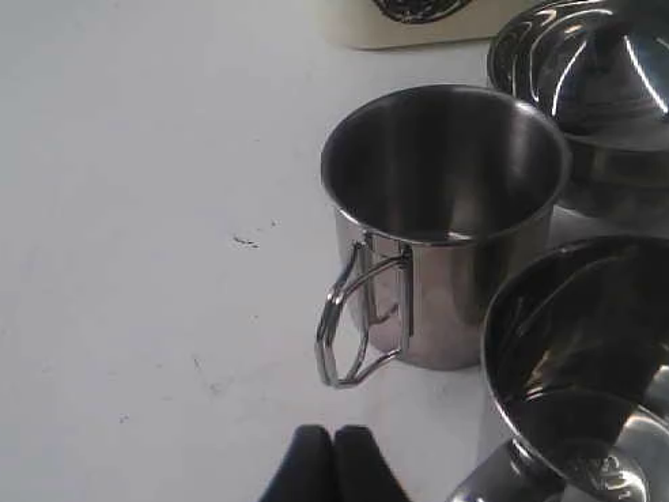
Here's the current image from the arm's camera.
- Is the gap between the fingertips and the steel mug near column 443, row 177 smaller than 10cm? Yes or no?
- No
